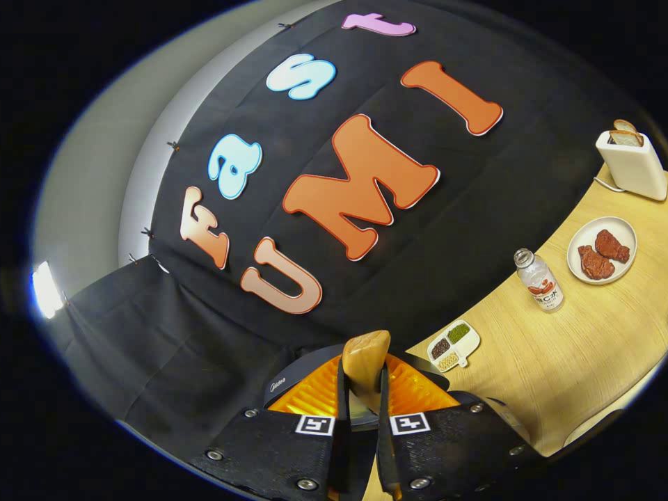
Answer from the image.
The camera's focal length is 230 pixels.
**Is the spoon handle at (x=364, y=365) more remote from the camera than the spot at pixel (x=218, y=253)?**
No

**the depth at the small bottle at (x=538, y=280)?**
Around 10.8 in

**Check whether the distance from the camera to the spot at pixel (x=324, y=248) exceeds 40 in.**
No

**What depth would a depth sensor at the camera report for the spot at pixel (x=206, y=290)?**
Around 36.0 in

**Give me the depth of the spot at pixel (x=374, y=97).**
Around 17.7 in

**What's the depth to the spot at pixel (x=223, y=120)?**
Around 23.5 in

**How far off is the spot at pixel (x=397, y=419) from whoever took this picture?**
Around 2.3 in

**How much distance separates the camera from the spot at pixel (x=292, y=369)?**
Around 7.9 in

